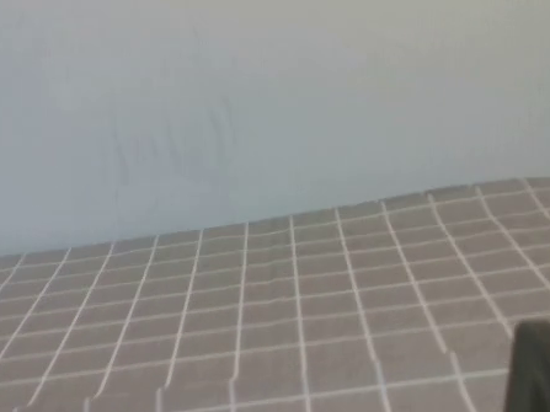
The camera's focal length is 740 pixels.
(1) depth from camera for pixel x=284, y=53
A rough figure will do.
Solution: The depth is 0.73 m.
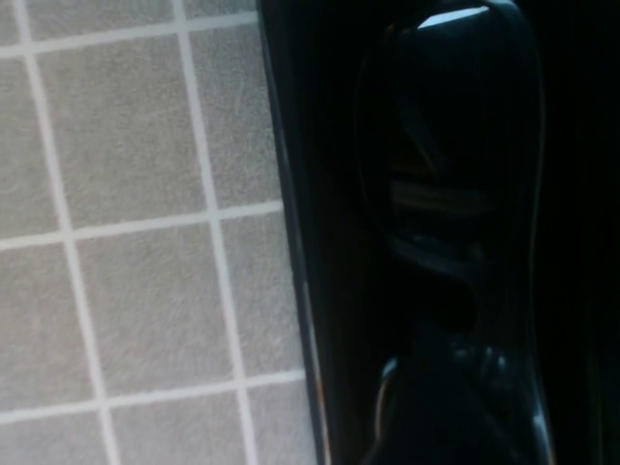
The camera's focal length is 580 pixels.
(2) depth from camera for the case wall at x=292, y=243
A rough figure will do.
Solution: The depth is 0.16 m.
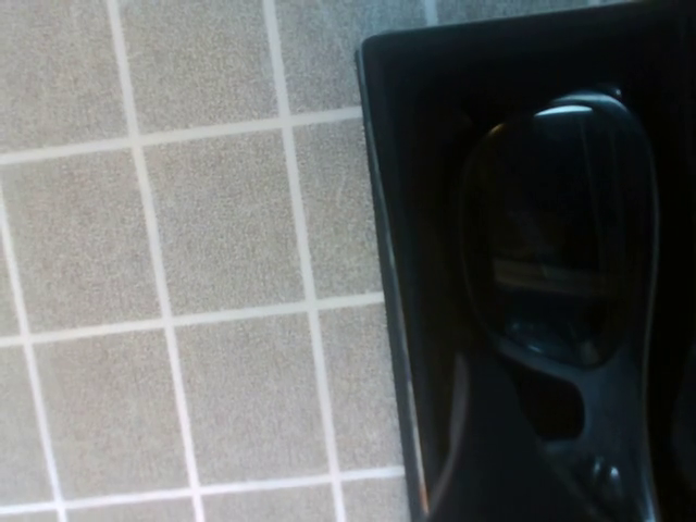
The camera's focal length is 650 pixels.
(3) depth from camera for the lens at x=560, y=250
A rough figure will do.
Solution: The depth is 0.15 m.
